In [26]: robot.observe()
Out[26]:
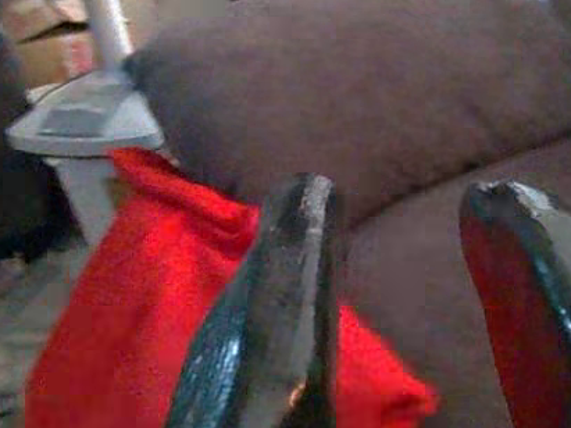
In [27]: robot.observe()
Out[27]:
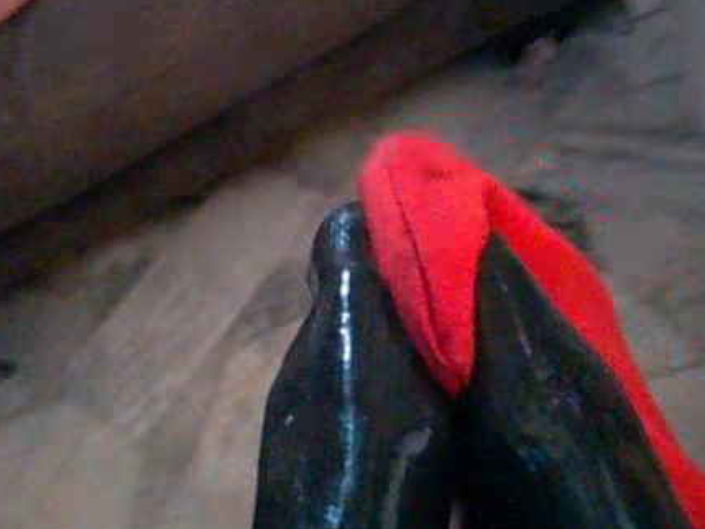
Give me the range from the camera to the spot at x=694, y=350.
78.1 centimetres
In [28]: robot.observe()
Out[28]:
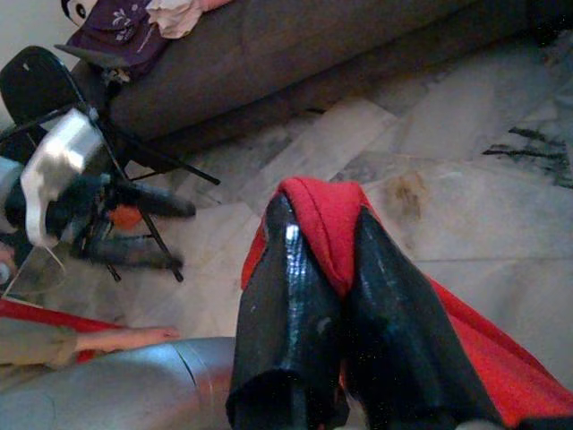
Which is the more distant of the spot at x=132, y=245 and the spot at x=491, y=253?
the spot at x=491, y=253
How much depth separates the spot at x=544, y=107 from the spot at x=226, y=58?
20.4 centimetres
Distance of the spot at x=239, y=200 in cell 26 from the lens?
43.2 centimetres
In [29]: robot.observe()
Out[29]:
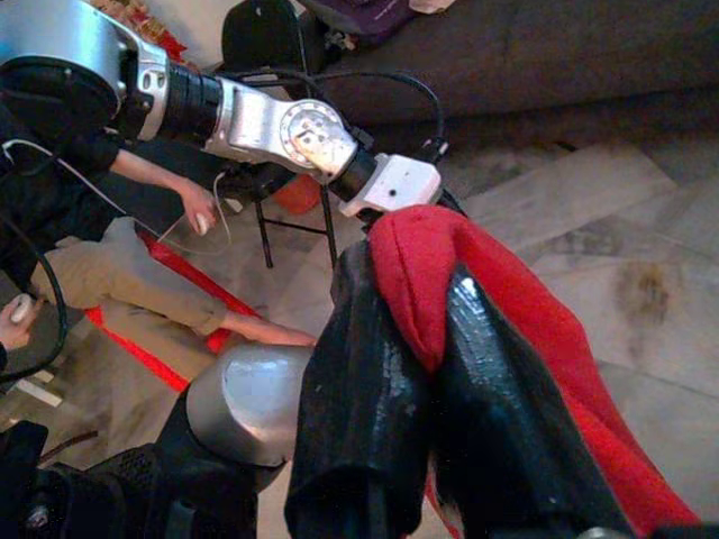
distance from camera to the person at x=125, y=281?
103.3 centimetres
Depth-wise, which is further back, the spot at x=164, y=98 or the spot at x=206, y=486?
the spot at x=164, y=98
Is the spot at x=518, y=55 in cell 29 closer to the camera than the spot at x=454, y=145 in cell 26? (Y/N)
N
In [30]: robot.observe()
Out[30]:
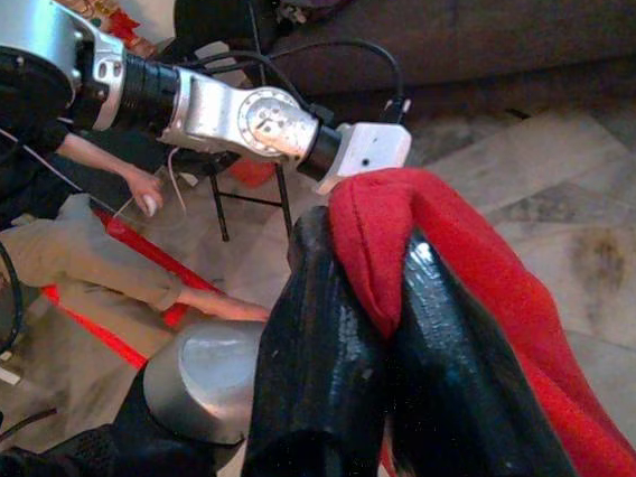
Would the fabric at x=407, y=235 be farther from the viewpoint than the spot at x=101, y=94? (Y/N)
N
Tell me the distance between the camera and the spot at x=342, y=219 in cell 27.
7.6 centimetres
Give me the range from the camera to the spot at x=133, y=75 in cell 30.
30.7 centimetres
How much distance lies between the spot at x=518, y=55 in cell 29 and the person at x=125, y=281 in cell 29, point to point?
101.3 centimetres
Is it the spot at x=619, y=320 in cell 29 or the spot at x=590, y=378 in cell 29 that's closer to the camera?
the spot at x=590, y=378 in cell 29
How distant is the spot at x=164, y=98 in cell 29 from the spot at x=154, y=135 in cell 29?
3.2 centimetres
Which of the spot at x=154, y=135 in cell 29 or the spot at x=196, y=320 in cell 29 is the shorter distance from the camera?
the spot at x=154, y=135 in cell 29
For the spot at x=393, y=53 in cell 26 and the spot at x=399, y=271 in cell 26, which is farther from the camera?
the spot at x=393, y=53 in cell 26
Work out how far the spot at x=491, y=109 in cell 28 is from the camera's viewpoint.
90.2 centimetres
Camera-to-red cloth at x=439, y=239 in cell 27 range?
6.8 centimetres
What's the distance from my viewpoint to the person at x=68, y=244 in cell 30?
102.4 centimetres
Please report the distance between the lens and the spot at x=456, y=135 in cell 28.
92.1 centimetres
